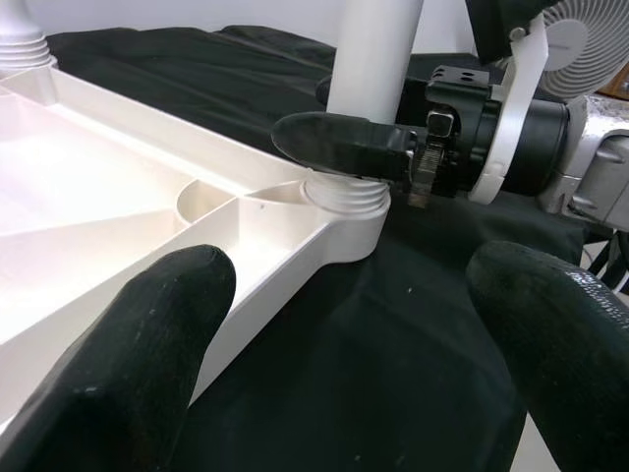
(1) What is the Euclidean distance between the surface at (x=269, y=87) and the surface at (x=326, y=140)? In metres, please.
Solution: About 0.283 m.
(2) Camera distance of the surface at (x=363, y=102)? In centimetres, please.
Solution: About 17.9 cm.
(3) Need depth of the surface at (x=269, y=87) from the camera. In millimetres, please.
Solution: About 425 mm.
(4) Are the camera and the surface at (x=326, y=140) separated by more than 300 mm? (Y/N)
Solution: N.
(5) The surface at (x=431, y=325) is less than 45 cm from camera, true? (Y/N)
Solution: Y.
